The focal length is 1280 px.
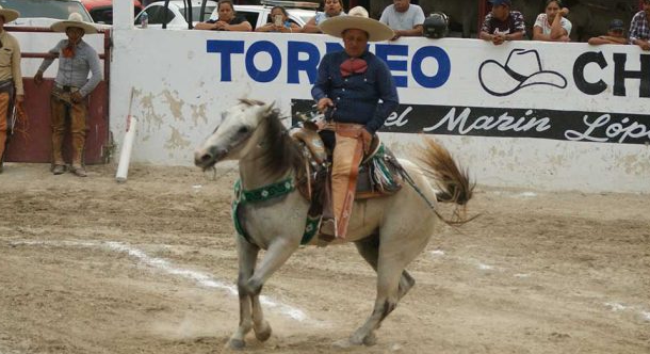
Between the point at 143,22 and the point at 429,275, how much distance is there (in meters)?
7.07

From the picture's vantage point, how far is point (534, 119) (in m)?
14.8

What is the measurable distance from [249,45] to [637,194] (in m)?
4.91

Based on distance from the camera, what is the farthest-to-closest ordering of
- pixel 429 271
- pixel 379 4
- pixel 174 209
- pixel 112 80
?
pixel 379 4
pixel 112 80
pixel 174 209
pixel 429 271

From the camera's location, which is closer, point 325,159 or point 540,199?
point 325,159

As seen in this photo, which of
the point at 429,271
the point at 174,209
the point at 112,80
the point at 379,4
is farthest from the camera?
the point at 379,4

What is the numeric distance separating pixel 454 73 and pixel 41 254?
19.2 ft

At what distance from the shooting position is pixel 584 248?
11865mm

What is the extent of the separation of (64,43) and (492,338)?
8.37 m

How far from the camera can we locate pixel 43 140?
15.7 metres

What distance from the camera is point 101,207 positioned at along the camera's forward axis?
13453mm

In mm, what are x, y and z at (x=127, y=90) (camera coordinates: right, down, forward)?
(-2430, -1068, 15835)

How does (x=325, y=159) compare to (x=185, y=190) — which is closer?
(x=325, y=159)

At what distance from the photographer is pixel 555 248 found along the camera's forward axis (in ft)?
38.9

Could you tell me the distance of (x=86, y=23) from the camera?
15.2 m

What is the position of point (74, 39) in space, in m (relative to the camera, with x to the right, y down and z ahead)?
(-2.98, -1.62, 15.28)

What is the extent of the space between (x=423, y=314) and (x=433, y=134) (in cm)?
584

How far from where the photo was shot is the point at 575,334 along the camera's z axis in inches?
347

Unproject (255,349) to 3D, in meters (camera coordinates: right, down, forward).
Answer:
(-0.44, 1.08, 8.11)

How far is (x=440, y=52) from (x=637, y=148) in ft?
8.27

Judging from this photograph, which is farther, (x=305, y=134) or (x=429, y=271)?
(x=429, y=271)

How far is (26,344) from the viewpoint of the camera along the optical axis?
7.93 m

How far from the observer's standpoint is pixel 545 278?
1067cm
